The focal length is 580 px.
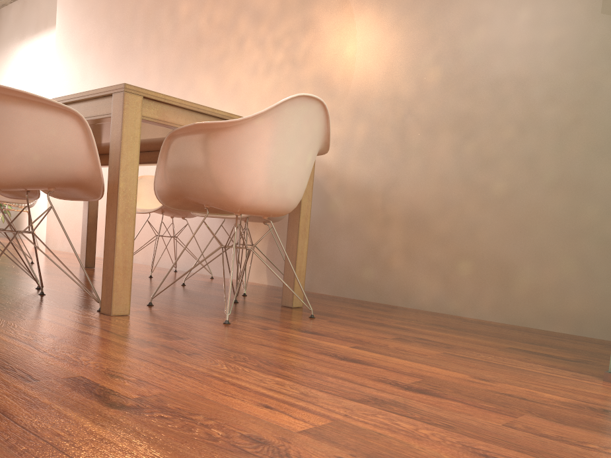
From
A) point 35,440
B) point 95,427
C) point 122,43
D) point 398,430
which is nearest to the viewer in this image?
point 35,440

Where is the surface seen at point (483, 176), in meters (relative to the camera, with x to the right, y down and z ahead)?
(0.90, -0.26, 2.99)

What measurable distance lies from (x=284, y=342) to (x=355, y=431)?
83 centimetres

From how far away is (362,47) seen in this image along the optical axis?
357 centimetres

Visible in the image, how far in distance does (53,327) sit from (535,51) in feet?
8.05

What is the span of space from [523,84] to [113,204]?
2.01 metres

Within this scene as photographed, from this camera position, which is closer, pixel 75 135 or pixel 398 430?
pixel 398 430

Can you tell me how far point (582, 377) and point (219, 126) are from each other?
1439 mm

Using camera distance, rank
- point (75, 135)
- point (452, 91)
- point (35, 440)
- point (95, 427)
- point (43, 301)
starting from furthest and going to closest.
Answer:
1. point (452, 91)
2. point (43, 301)
3. point (75, 135)
4. point (95, 427)
5. point (35, 440)

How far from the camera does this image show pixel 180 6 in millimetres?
4798

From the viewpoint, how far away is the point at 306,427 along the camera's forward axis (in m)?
0.99

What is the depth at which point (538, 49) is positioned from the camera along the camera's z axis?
287 cm

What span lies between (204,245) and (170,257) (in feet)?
0.89

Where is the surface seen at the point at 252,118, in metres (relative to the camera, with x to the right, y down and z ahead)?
(-0.19, -0.39, 2.12)

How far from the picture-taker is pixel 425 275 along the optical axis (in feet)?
10.4

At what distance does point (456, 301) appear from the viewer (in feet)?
9.94

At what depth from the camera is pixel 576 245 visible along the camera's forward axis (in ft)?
8.75

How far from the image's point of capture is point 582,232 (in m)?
2.66

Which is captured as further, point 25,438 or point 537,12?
point 537,12

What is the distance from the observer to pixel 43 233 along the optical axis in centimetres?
781

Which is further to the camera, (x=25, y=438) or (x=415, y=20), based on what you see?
(x=415, y=20)

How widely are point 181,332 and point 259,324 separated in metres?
0.39

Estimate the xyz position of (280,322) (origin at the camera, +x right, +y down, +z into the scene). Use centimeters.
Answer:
(-10, 36, 224)
